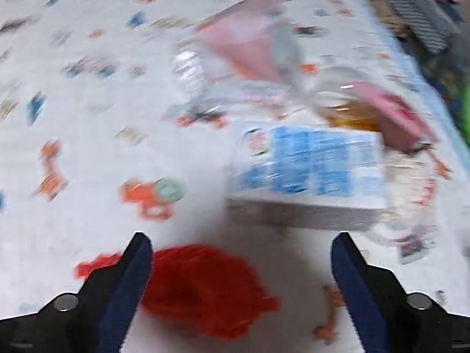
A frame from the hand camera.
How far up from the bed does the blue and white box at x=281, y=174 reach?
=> It's 59 millimeters tall.
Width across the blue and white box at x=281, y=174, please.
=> Probably around 70 millimeters.
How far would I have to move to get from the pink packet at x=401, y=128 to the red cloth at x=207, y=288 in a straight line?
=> 180 millimeters or so.
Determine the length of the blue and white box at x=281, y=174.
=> Estimated 102 millimeters.
